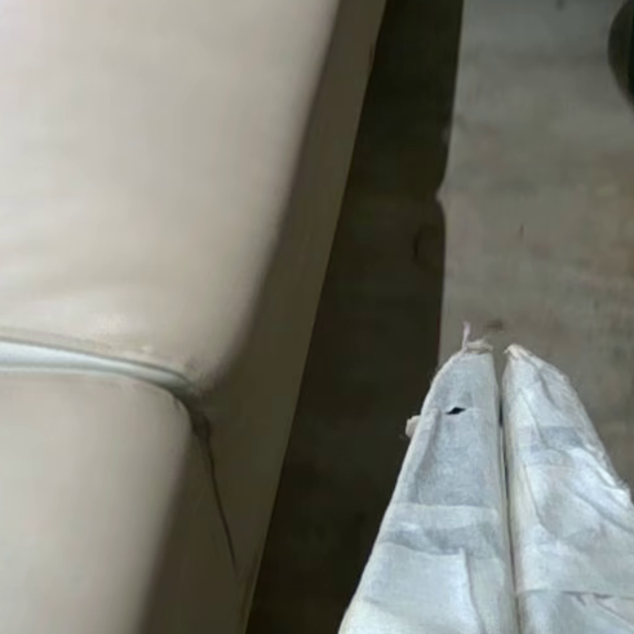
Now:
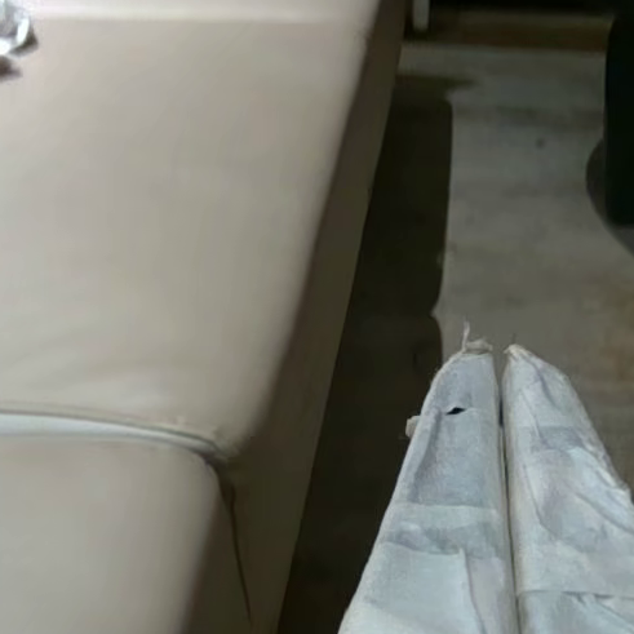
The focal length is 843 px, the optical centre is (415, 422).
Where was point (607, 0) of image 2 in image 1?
out of view
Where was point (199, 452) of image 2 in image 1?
[167, 387]
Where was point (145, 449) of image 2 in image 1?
[105, 384]
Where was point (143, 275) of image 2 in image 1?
[106, 170]
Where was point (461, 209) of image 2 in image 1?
[471, 78]
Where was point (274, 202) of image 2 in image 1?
[258, 81]
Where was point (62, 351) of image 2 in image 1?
[12, 263]
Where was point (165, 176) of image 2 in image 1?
[133, 46]
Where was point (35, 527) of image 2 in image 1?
out of view
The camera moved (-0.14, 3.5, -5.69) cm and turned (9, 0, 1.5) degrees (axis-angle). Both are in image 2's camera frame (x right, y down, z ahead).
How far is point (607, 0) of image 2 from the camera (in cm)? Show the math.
Match in image 1: out of view, so can't triangulate
Estimated depth ≈ 111.9 cm
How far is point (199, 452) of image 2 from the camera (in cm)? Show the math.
Match in image 1: (167, 387)
Lens distortion: small
With the camera's turn undone = (167, 387) rotated by (-9, 0, -1.5) degrees = (166, 526)
Parallax in y = 526 − 452 = 74 px
Pixels from centre = 526 − 422 = 104 px
Depth = (focal length × move down − pixels from centre × move ahead) ÷ parallax = (843 × 3.5 − 104 × (-5.69)) ÷ 74 = (2950.5 − (-591.76)) ÷ 74 = 3542.26 ÷ 74 = 47.9 cm
